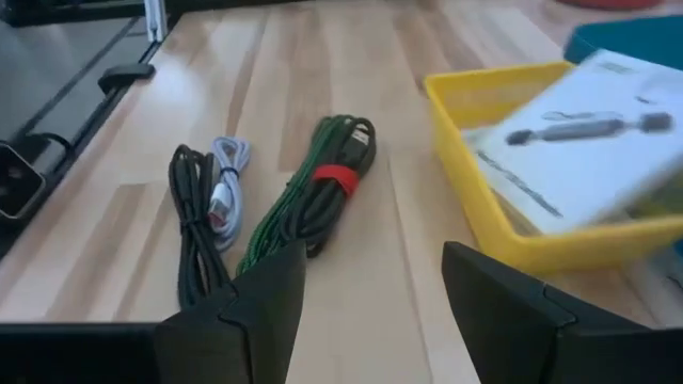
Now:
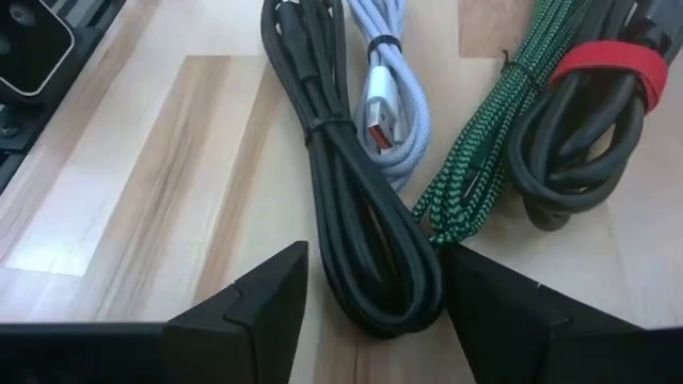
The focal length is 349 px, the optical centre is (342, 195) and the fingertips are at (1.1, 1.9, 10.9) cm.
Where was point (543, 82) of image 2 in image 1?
[305, 186]
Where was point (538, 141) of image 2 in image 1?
[292, 216]
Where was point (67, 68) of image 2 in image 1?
[37, 200]
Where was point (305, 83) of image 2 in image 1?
[184, 202]
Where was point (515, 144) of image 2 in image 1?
[284, 218]
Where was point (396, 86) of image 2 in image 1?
[230, 193]
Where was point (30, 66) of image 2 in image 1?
[15, 201]
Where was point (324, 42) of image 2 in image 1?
[196, 181]
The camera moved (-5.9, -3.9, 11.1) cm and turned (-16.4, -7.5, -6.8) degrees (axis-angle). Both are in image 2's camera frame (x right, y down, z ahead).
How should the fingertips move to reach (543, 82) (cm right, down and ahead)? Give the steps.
Same point in image 1: (305, 186)
Lens distortion: small
With the camera's turn undone = (305, 186) rotated by (16.4, 7.5, 6.8) degrees = (358, 81)
Parallax in x = 358 - 543 = -185 px
Pixels from centre = 358 - 342 = 16 px
Depth = (focal length · move right - pixels from centre · move ahead) / parallax = (349 · (-5.9) - 16 · 11.1) / (-185) = (-2059.1 - 177.6) / (-185) = -2236.7 / (-185) = 12.1 cm
Right of the camera = (x - centre x) · depth / focal length = (543 - 342) · 12.1 / 349 = 7.0 cm
Down from the camera = (y - centre y) · depth / focal length = (82 - 195) · 12.1 / 349 = -3.9 cm
From the fingertips = (right, down, depth) - fingertips = (7.0, -3.9, 12.1) - (1.1, 1.9, 10.9) = (5.9, -5.8, 1.2) cm
Between the fingers? no
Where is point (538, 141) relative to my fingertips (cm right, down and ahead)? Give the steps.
Same point in image 1: (292, 216)
Lens distortion: small
With the camera's turn undone = (292, 216) rotated by (16.4, 7.5, 6.8) degrees = (341, 112)
Parallax in x = 341 - 538 = -197 px
Pixels from centre = 341 - 342 = -1 px
Depth = (focal length · move right - pixels from centre · move ahead) / parallax = (349 · (-5.9) - (-1) · 11.1) / (-197) = (-2059.1 - (-11.1)) / (-197) = -2048 / (-197) = 10.4 cm
Right of the camera = (x - centre x) · depth / focal length = (538 - 342) · 10.4 / 349 = 5.8 cm
Down from the camera = (y - centre y) · depth / focal length = (141 - 195) · 10.4 / 349 = -1.6 cm
From the fingertips = (right, down, depth) - fingertips = (5.8, -1.6, 10.4) - (1.1, 1.9, 10.9) = (4.7, -3.5, -0.5) cm
Between the fingers? no
